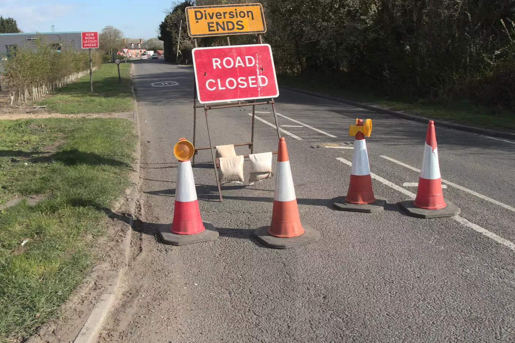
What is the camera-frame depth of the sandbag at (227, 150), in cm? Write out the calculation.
Edge pixels: (215, 152), (235, 150)
Physical size across the line of sight ≈ 26.9 cm
Size in pixels = √((235 - 215)² + (152 - 150)²) = 20 px
Focal length ≈ 480 px
Depth = focal length · physical size / size in pixels = 480 · 26.9 / 20 = 645.6 cm
